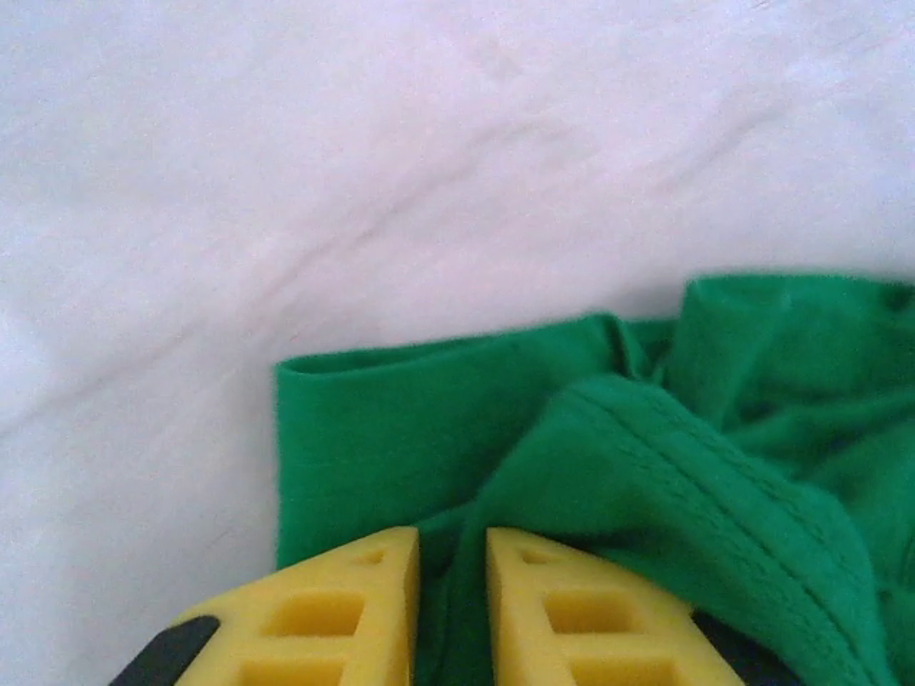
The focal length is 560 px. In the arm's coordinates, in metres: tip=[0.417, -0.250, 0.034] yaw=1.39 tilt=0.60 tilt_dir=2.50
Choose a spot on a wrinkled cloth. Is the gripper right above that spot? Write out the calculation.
Wrinkled cloth: at (719, 449)
Spot straight below the gripper: (453, 557)
Gap right in the picture ≈ 0.030 m
Gap up in the picture ≈ 0.019 m
Picture right, in the arm's axes = (cos(yaw), sin(yaw)) = (cos(1.39), sin(1.39)) = (0.180, 0.984)
Picture up, in the arm's axes = (-sin(yaw), cos(yaw)) = (-0.984, 0.180)
Move = gap right × picture right + gap up × picture up = 0.030 × (0.180, 0.984) + 0.019 × (-0.984, 0.180) = (-0.013, 0.033) m
Target = tip + move = (0.417, -0.250) + (-0.013, 0.033) = (0.404, -0.217) m
Distance to move = √((-0.013)² + 0.033²) = 0.035 m
Lined up (within 0.02 m)? 0.035 ≥ 0.02, so no
